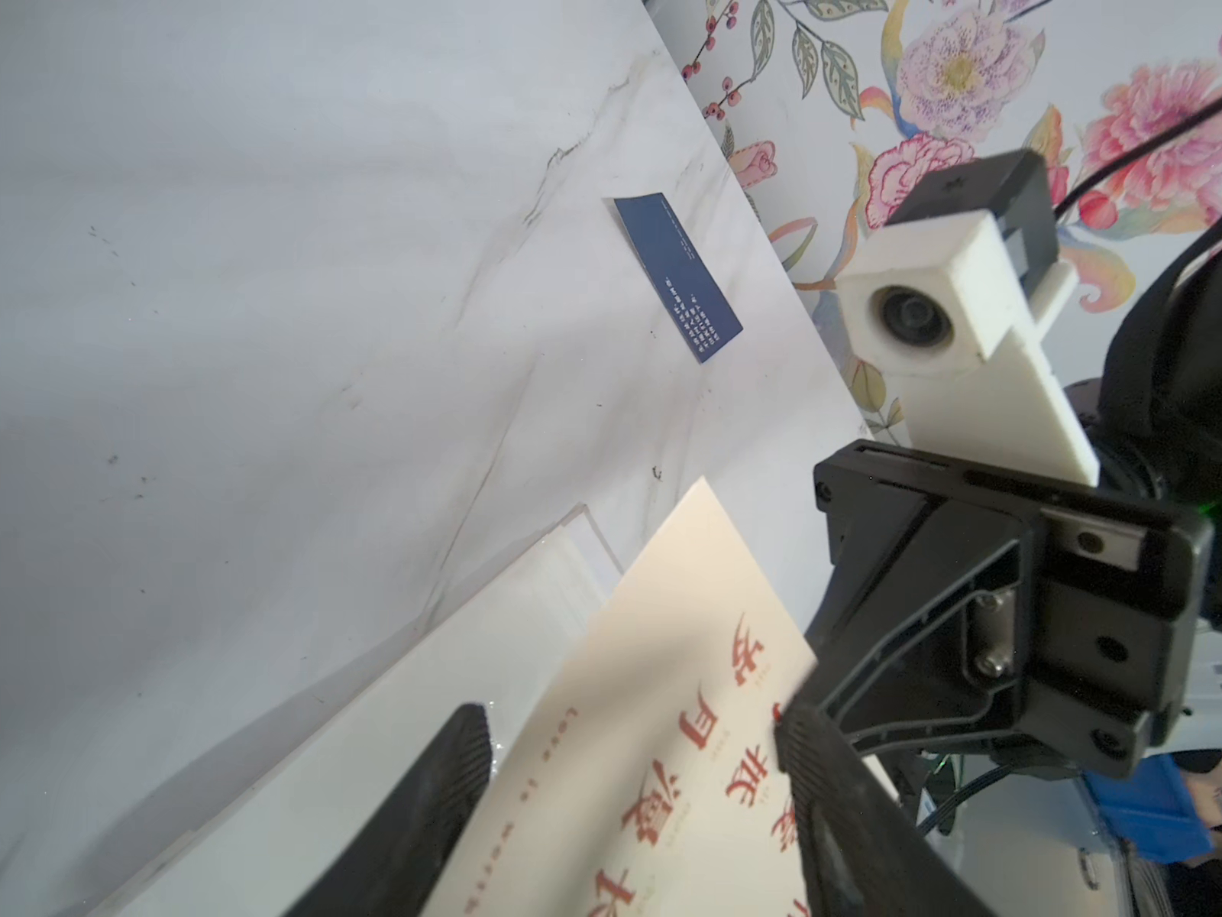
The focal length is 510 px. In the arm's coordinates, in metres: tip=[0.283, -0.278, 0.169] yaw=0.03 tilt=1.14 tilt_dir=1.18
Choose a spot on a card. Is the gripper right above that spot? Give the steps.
Card: pixel (641, 753)
Going straight down, the gripper lands at: (652, 738)
Offset right in the picture ~ -0.002 m
Offset up in the picture ~ -0.002 m
Picture right, in the arm's axes = (cos(yaw), sin(yaw)) = (cos(0.03), sin(0.03)) = (1.000, 0.030)
Picture up, in the arm's axes = (-sin(yaw), cos(yaw)) = (-0.030, 1.000)
Move = offset right * picture right + offset up * picture up = -0.002 * (1.000, 0.030) + (-0.002) * (-0.030, 1.000) = (-0.002, -0.002) m
Target = tip + move = (0.283, -0.278) + (-0.002, -0.002) = (0.281, -0.280) m
Distance to move = sqrt((-0.002)**2 + (-0.002)**2) = 0.003 m
Lined up (within 0.02 m)? 0.003 < 0.02, so yes
